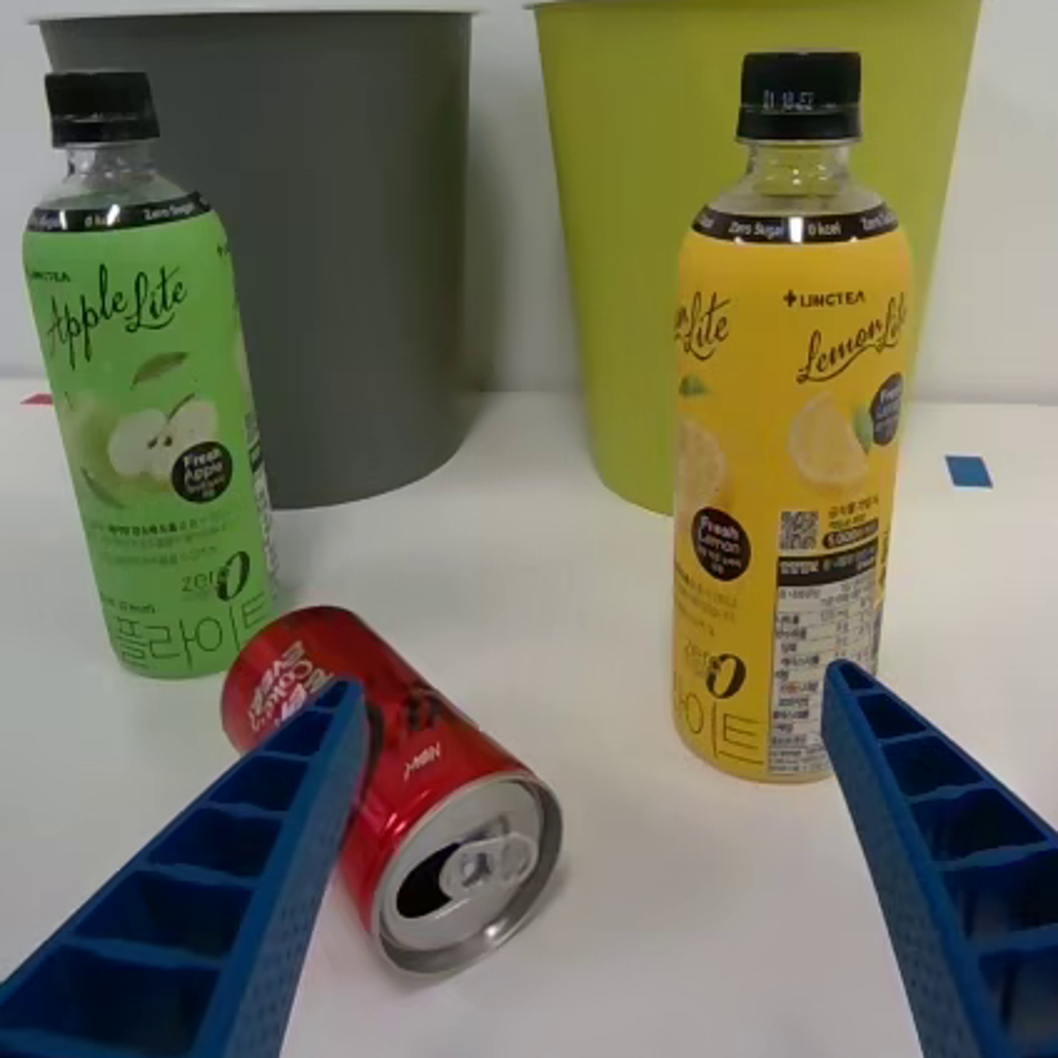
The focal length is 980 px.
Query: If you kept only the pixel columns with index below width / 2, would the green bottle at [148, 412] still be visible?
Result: Yes.
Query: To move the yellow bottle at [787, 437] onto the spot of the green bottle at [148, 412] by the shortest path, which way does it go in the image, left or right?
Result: Left.
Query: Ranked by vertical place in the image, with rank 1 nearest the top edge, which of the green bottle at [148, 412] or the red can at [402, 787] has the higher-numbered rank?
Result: The red can.
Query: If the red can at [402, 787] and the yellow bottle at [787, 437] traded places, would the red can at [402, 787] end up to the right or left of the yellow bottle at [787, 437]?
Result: Right.
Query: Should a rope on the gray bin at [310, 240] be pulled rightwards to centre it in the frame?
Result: Yes.
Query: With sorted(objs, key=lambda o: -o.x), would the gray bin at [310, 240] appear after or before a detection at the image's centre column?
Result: After.
